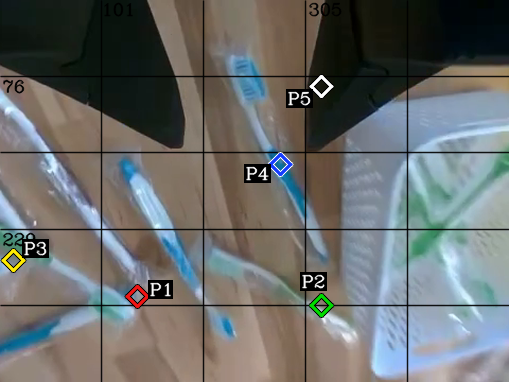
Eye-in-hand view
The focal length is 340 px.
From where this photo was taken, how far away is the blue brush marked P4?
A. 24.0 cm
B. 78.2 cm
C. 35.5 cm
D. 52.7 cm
A
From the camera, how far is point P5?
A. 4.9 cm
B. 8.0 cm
B
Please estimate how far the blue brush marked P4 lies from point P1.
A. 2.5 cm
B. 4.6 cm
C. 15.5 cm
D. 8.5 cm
C
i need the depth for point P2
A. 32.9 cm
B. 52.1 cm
A
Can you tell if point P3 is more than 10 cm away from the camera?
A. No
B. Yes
B
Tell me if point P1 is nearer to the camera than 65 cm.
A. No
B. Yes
B
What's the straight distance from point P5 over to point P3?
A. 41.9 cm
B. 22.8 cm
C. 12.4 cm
B
